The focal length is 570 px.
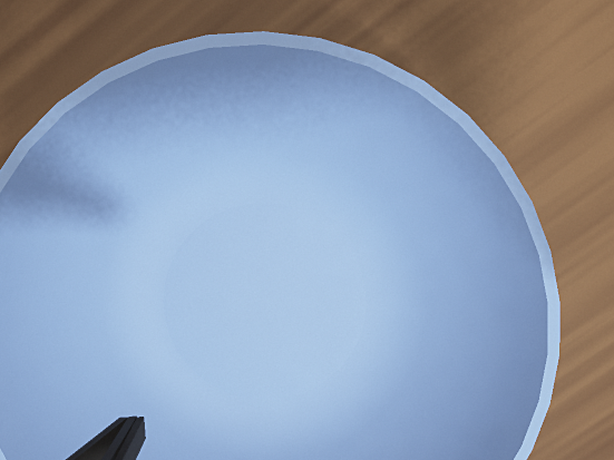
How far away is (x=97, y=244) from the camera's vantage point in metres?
0.169

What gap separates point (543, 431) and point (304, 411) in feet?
0.264

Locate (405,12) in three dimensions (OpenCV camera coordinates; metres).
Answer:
(0.030, -0.066, 0.173)

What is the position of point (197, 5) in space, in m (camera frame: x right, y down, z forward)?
(-0.033, -0.068, 0.172)

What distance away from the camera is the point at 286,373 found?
186 millimetres

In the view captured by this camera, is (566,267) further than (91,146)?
Yes

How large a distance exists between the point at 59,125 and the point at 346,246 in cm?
9.0

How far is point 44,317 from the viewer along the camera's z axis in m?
0.162

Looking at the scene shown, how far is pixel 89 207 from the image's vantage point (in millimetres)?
162

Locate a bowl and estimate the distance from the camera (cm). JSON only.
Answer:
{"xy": [263, 291], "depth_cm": 18.1}

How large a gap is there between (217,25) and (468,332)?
119mm

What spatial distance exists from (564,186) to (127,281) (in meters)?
0.141

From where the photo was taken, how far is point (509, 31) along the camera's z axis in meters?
0.175

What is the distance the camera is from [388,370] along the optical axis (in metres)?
0.183

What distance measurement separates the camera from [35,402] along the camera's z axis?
0.159 meters

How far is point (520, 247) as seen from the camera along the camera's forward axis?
14.8 cm
